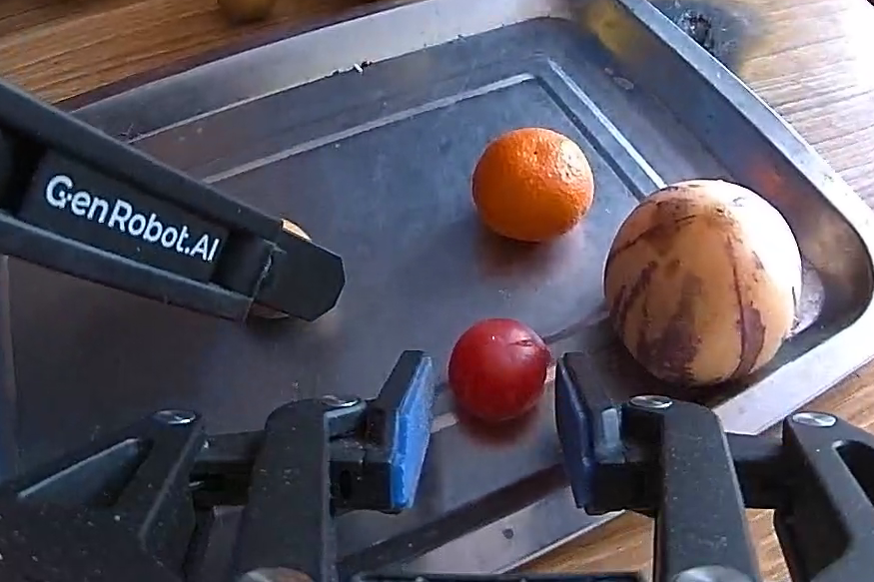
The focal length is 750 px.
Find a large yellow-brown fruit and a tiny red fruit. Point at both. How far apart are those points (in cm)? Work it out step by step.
Large yellow-brown fruit: pixel (700, 272), depth ≈ 16.2 cm
Tiny red fruit: pixel (500, 361), depth ≈ 17.3 cm
Gap in the image plane ≈ 5.0 cm
Depth gap = 17.3 − 16.2 = 1.1 cm
Distance = √(gap in the image plane² + depth gap²) = √(5.0² + 1.1²) = 5.1 cm
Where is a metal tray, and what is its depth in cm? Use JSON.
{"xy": [351, 128], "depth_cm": 25.3}
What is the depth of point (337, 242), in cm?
22.0
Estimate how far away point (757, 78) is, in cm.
27.6
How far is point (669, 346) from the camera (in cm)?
16.8
